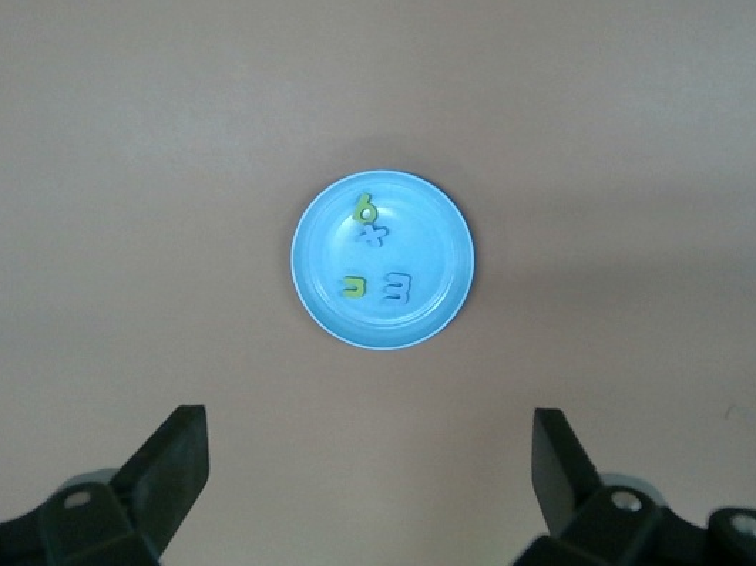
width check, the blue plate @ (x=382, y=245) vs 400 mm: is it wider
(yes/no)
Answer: no
